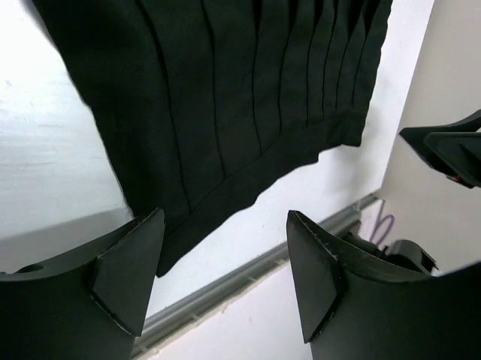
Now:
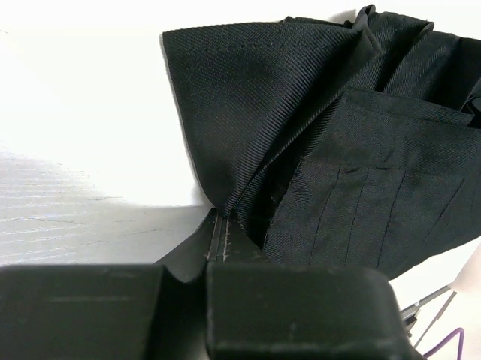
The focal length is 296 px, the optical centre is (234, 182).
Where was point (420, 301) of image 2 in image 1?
[360, 200]
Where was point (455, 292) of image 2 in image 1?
[384, 199]
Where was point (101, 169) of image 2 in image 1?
out of view
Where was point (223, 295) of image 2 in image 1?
on the gripper
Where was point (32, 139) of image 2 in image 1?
out of view
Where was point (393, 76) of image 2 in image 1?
out of view
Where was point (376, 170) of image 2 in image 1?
out of view
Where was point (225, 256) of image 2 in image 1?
on the gripper
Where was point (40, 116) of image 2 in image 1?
out of view
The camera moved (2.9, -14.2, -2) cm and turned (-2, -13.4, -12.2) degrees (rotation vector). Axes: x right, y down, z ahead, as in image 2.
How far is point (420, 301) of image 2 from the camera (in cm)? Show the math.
Same point in image 1: (360, 200)
Lens distortion: small
Corrected for the turn = (360, 200) rotated by (2, 13.4, 12.2) degrees = (445, 229)
Shift in y = 229 - 301 = -72 px
Pixels from centre = 229 - 182 = 47 px
Depth = (focal length * move down - pixels from centre * move ahead) / shift = (296 * (-14.2) - 47 * (-2)) / (-72) = (-4203.2 - (-94)) / (-72) = -4109.2 / (-72) = 57.1 cm
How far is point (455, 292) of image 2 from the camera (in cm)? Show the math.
Same point in image 1: (384, 199)
Lens distortion: small
Corrected for the turn = (384, 199) rotated by (2, 13.4, 12.2) degrees = (476, 235)
Shift in y = 235 - 292 = -57 px
Pixels from centre = 235 - 182 = 53 px
Depth = (focal length * move down - pixels from centre * move ahead) / shift = (296 * (-14.2) - 53 * (-2)) / (-57) = (-4203.2 - (-106)) / (-57) = -4097.2 / (-57) = 71.9 cm
